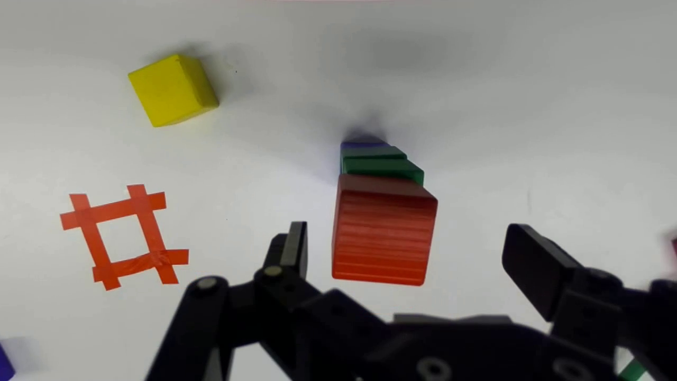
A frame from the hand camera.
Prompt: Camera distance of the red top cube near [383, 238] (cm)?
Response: about 18.3 cm

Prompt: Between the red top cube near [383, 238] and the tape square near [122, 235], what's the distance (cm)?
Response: about 33.5 cm

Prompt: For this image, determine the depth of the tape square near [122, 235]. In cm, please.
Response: about 39.7 cm

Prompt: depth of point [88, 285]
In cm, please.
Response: about 41.0 cm

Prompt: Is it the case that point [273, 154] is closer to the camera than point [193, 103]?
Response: no

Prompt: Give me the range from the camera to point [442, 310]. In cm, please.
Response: about 42.2 cm

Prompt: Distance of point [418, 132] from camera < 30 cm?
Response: no

